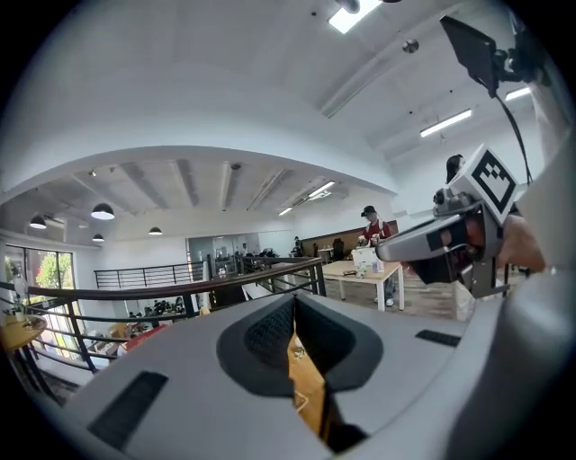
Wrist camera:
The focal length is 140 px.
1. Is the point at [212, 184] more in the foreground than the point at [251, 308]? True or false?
false
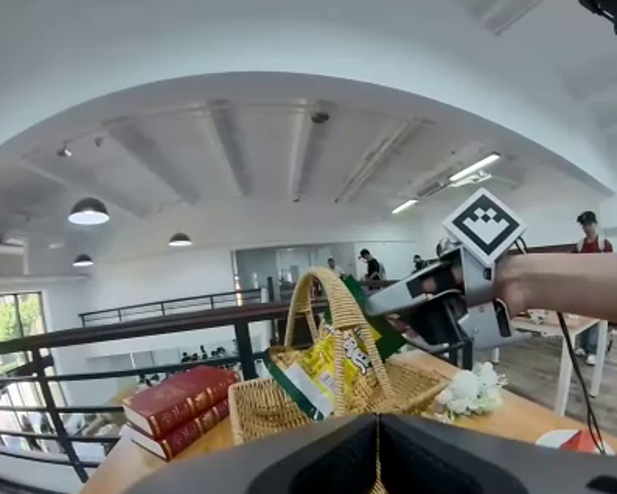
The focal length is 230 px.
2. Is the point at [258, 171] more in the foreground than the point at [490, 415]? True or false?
false
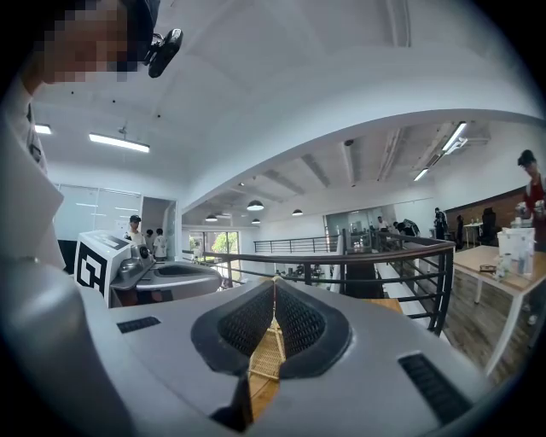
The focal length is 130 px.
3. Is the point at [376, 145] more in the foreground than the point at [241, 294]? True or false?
false
